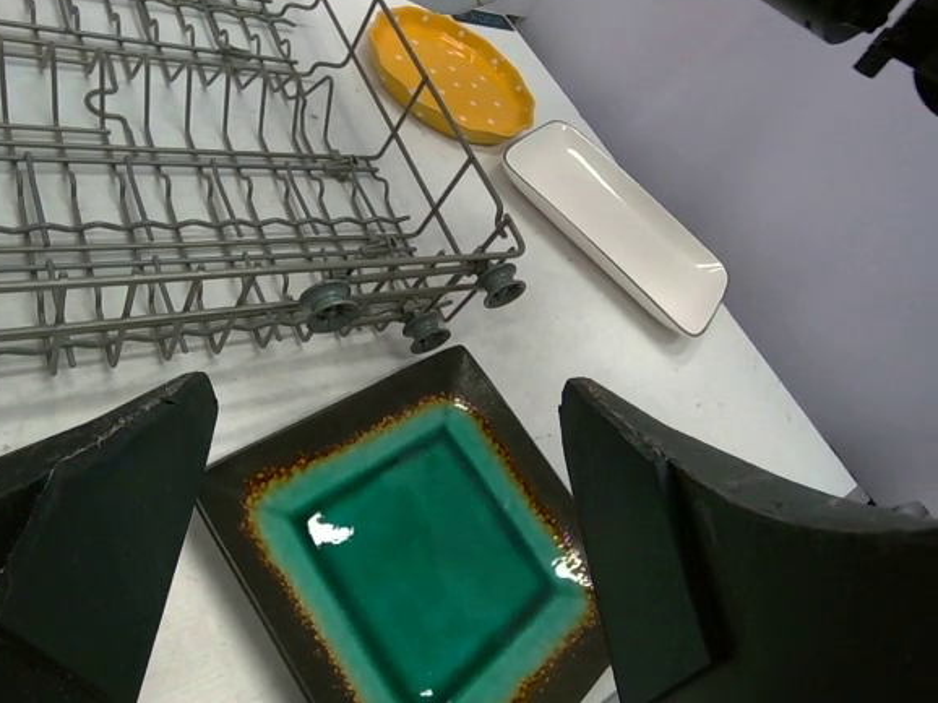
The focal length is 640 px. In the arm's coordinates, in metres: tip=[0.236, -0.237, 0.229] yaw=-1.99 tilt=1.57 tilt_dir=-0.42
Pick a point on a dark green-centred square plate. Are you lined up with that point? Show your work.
Dark green-centred square plate: pixel (395, 533)
Spot straight below the gripper: (185, 615)
Offset right in the image: about 0.101 m
Offset up in the image: about 0.053 m
Image right, in the arm's axes = (cos(yaw), sin(yaw)) = (cos(-1.99), sin(-1.99)) = (-0.407, -0.913)
Image up, in the arm's axes = (-sin(yaw), cos(yaw)) = (0.913, -0.407)
Move = offset right * image right + offset up * image up = 0.101 * (-0.407, -0.913) + 0.053 * (0.913, -0.407) = (0.007, -0.114) m
Target = tip + move = (0.236, -0.237) + (0.007, -0.114) = (0.243, -0.351) m
Distance to move = sqrt(0.007^2 + (-0.114)^2) = 0.114 m
Lined up (within 0.02 m)? 0.114 >= 0.02, so no
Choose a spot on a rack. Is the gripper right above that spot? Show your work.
Rack: pixel (156, 158)
Spot straight below the gripper: (185, 615)
Offset right in the image: about -0.088 m
Offset up in the image: about 0.285 m
Image right, in the arm's axes = (cos(yaw), sin(yaw)) = (cos(-1.99), sin(-1.99)) = (-0.407, -0.913)
Image up, in the arm's axes = (-sin(yaw), cos(yaw)) = (0.913, -0.407)
Move = offset right * image right + offset up * image up = -0.088 * (-0.407, -0.913) + 0.285 * (0.913, -0.407) = (0.296, -0.036) m
Target = tip + move = (0.236, -0.237) + (0.296, -0.036) = (0.532, -0.273) m
Distance to move = sqrt(0.296^2 + (-0.036)^2) = 0.298 m
Lined up (within 0.02 m)? 0.298 >= 0.02, so no
